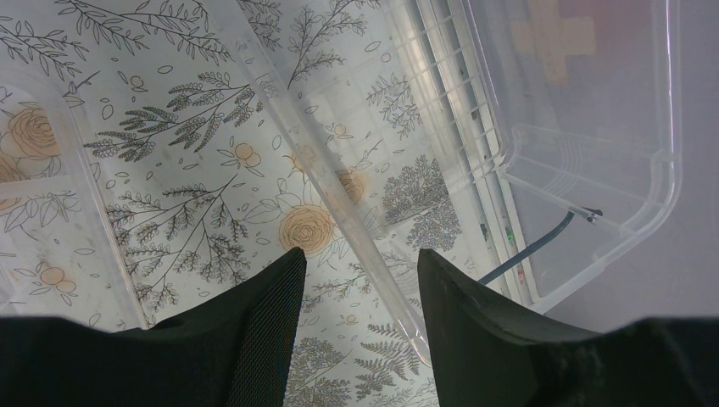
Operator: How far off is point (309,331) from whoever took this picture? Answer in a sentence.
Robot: That's 0.301 metres.
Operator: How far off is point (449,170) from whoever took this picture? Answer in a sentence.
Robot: That's 0.286 metres.
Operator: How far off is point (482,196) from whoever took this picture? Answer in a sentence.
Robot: That's 0.305 metres.
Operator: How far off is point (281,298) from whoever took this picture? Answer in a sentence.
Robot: That's 0.107 metres.
